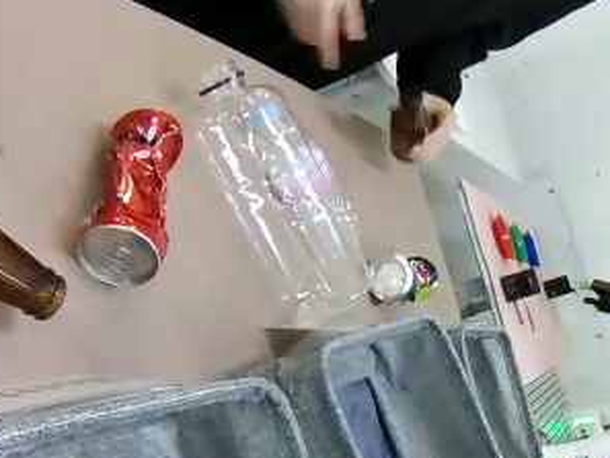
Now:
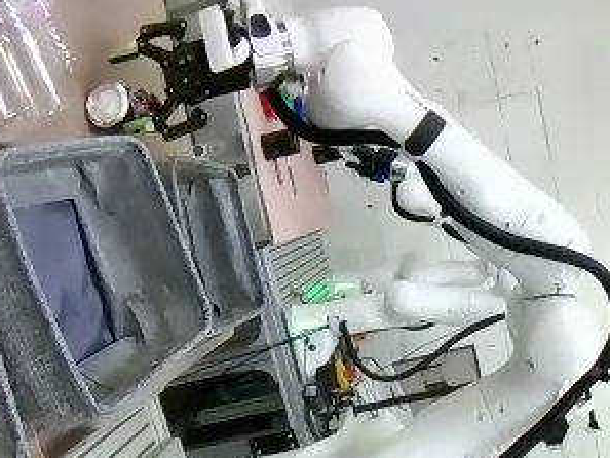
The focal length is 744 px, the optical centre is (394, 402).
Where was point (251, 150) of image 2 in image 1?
[493, 294]
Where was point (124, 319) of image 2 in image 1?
out of view
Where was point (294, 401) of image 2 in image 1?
out of view
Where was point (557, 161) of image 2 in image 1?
out of view
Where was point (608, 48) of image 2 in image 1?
out of view
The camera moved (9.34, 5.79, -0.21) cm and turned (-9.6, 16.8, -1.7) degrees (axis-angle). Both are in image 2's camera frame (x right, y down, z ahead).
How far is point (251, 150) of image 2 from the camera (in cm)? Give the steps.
Match in image 1: (493, 294)
Lens distortion: too large to triangulate
Depth ≈ 199.8 cm
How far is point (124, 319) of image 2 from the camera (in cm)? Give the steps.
Match in image 1: out of view, so can't triangulate
Depth ≈ 77.4 cm
